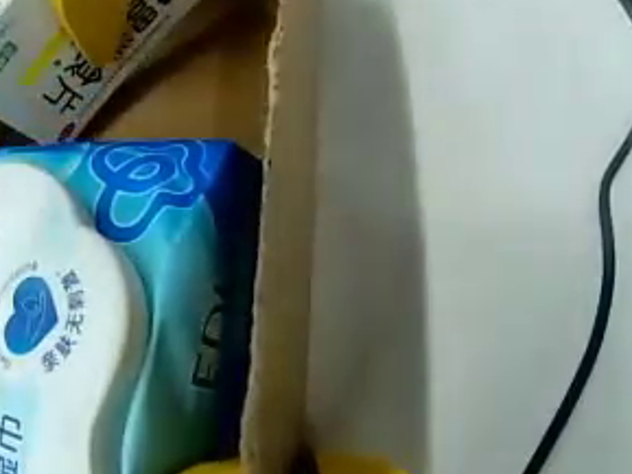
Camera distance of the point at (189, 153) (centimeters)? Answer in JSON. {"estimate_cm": 10.6}
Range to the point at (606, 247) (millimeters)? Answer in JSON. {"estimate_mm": 137}
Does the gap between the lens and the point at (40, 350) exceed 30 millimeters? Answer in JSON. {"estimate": true}
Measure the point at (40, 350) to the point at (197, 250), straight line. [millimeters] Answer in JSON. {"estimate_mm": 39}
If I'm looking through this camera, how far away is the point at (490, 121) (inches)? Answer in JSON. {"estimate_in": 6.4}
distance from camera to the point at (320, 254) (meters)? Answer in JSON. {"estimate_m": 0.144}
